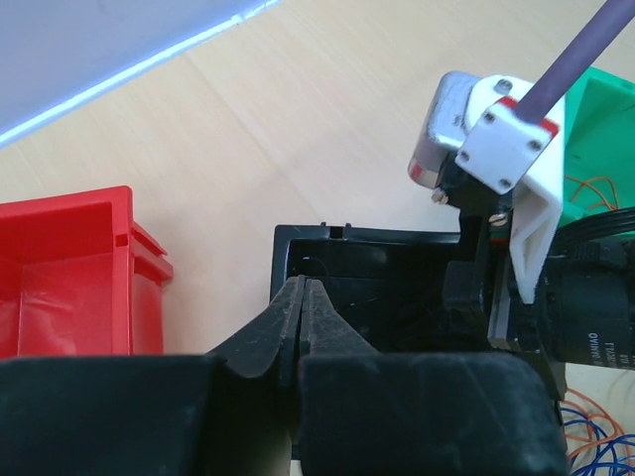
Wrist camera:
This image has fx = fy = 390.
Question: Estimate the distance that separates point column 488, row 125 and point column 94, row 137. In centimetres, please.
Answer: Roughly 31.9 centimetres.

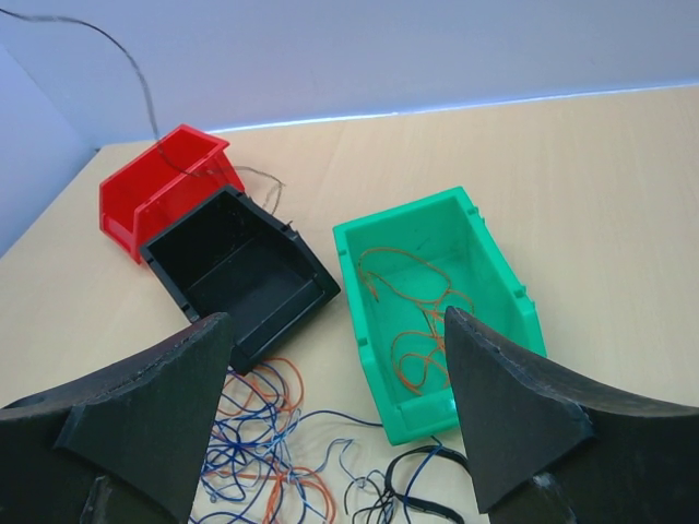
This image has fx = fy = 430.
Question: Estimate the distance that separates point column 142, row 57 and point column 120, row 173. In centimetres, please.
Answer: Roughly 22.3 centimetres.

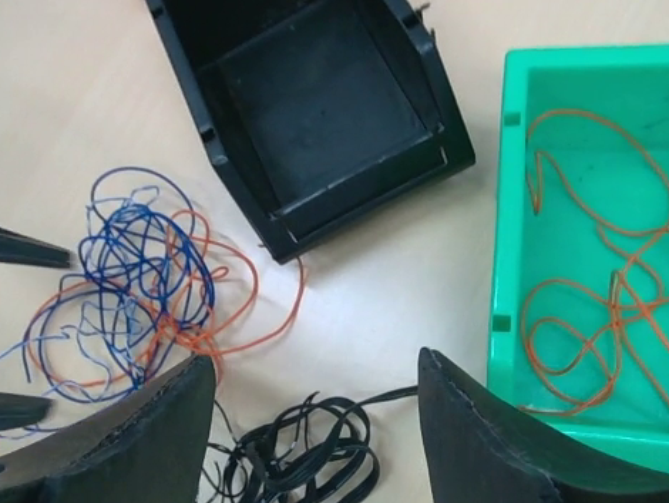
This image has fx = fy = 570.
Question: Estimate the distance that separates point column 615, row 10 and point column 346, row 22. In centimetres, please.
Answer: Roughly 16.0 centimetres.

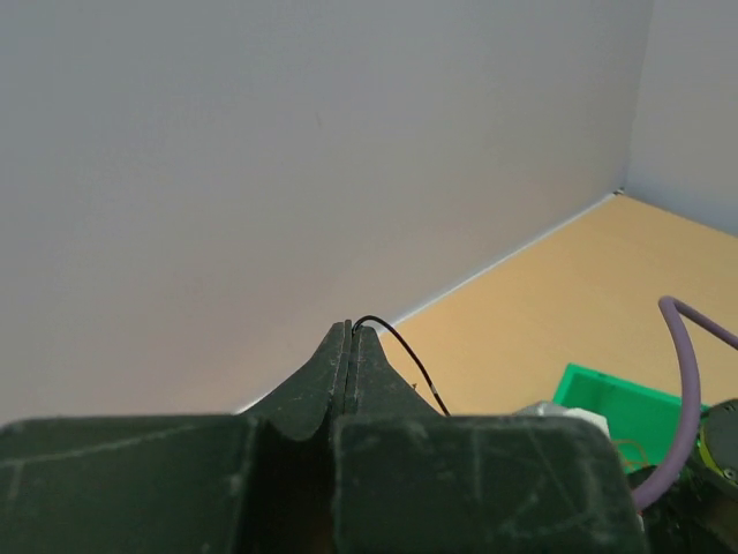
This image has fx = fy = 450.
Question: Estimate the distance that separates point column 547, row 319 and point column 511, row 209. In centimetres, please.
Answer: Roughly 18.2 centimetres.

